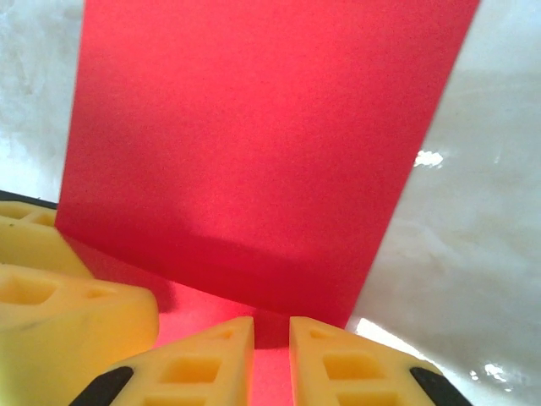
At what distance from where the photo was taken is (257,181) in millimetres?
104

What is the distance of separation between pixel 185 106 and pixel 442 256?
0.297 feet

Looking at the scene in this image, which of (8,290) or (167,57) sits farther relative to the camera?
(167,57)

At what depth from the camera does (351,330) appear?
10.3cm

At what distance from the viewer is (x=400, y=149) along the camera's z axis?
0.086m

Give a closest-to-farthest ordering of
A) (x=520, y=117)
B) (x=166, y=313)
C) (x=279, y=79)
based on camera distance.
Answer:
1. (x=520, y=117)
2. (x=279, y=79)
3. (x=166, y=313)

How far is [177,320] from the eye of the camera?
11.5 cm

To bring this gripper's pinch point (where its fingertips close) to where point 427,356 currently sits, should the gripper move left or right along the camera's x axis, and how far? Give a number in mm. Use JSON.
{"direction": "right", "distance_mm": 43}

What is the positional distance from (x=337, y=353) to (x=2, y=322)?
0.068 meters

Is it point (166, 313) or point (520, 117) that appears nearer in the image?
point (520, 117)

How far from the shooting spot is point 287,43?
0.302ft

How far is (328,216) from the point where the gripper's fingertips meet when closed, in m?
0.036

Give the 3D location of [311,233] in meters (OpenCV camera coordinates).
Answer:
(0.012, 0.008, 0.099)

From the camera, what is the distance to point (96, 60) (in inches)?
4.70

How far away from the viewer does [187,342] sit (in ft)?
0.243

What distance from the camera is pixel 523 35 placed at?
7.0cm

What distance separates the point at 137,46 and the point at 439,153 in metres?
0.102

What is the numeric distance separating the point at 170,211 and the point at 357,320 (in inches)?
2.87

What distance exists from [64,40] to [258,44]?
0.348 feet

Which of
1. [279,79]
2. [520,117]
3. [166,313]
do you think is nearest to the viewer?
[520,117]

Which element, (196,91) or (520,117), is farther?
(196,91)

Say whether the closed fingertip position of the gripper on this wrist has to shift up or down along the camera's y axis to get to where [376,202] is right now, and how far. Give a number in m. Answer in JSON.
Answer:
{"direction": "up", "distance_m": 0.036}

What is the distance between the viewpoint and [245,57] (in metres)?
0.099

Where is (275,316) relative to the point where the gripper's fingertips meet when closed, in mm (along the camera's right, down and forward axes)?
(1, -1, 11)

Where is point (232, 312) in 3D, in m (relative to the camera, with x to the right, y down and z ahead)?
(-0.013, 0.035, 0.111)

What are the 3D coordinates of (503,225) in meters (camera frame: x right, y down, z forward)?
(0.055, 0.004, 0.078)

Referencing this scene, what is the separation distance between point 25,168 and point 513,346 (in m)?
0.231
